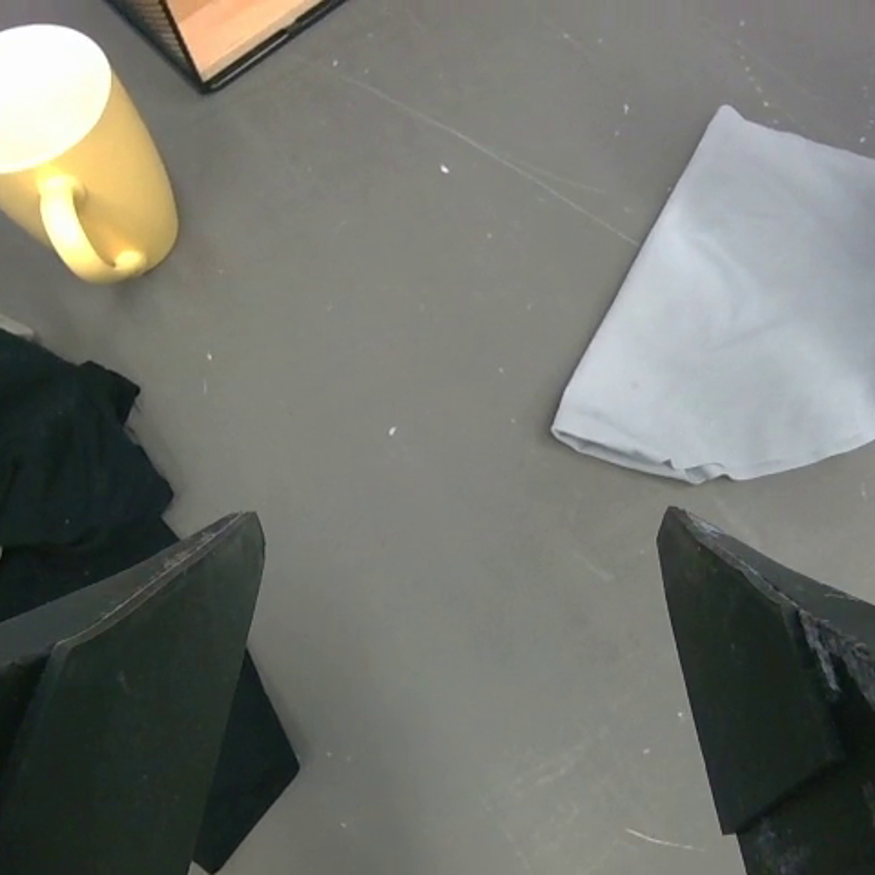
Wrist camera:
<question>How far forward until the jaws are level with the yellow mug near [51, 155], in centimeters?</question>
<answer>About 19.5cm.</answer>
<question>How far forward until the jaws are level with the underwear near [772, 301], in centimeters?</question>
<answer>About 21.2cm.</answer>
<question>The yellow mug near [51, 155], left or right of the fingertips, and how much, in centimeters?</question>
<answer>Just about 16.9cm to the left.</answer>
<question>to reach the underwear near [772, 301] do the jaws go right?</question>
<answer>Yes</answer>
